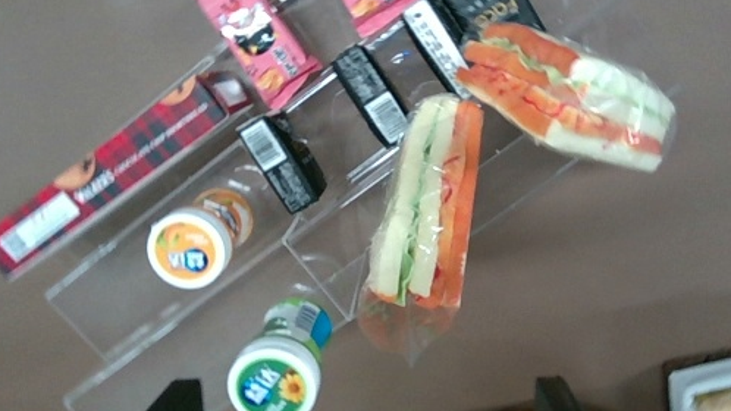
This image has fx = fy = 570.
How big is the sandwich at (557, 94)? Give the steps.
Physical size: about 14.6 cm
Opposite edges: (465, 53), (666, 142)
Apparent size = sqrt((666 - 465)^2 + (142 - 53)^2) = 220 px
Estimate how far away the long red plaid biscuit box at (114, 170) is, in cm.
43.3
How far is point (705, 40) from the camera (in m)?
0.52
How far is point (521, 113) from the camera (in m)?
0.30
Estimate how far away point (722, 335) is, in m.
0.58
